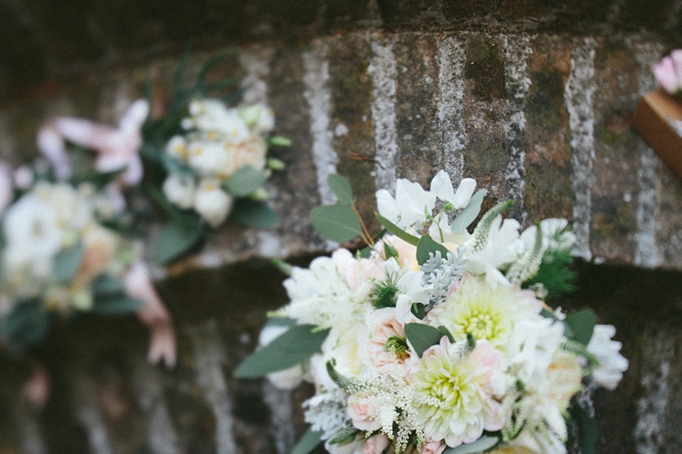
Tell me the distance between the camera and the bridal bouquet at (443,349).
47.7 centimeters
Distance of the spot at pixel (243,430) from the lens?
64.5 centimeters
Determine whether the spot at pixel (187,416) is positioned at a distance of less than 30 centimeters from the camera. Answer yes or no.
No
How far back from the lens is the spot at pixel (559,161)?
60.3 centimeters
